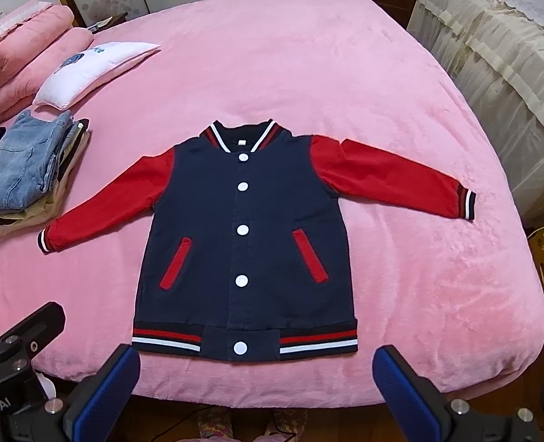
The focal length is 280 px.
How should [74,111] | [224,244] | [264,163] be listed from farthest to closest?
[74,111]
[264,163]
[224,244]

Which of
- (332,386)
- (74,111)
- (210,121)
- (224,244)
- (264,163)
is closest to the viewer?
(332,386)

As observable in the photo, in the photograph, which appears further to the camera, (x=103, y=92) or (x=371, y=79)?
(x=103, y=92)

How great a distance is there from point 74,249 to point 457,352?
0.692m

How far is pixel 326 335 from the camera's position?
1.095ft

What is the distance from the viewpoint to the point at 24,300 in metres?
0.379

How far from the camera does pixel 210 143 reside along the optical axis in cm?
51.3

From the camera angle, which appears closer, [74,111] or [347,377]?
[347,377]

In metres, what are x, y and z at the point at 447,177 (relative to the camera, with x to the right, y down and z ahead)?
(0.336, -0.096, 0.452)

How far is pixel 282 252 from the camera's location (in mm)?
394

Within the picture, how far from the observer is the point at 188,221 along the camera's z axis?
1.427 feet

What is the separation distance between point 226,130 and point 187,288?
325 millimetres

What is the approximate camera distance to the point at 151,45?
2.648 ft

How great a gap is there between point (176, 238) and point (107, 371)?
354mm

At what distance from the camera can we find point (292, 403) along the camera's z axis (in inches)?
13.07

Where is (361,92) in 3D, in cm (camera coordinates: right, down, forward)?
(21.2, -31.0, 58.3)

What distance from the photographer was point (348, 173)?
1.508 ft

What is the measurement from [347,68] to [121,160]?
602 millimetres

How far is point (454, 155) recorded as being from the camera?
18.94 inches

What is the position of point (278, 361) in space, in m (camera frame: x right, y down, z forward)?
(0.011, 0.186, 0.334)

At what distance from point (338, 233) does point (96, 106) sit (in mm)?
790

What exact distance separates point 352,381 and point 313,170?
34.2cm

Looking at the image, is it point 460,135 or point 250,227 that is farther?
point 460,135
